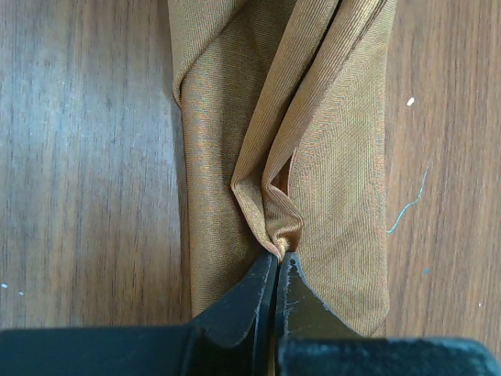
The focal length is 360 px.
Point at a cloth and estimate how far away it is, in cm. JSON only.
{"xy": [280, 58], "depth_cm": 11.2}
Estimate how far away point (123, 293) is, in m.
0.13
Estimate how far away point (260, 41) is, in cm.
14.0
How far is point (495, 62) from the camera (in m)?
0.21
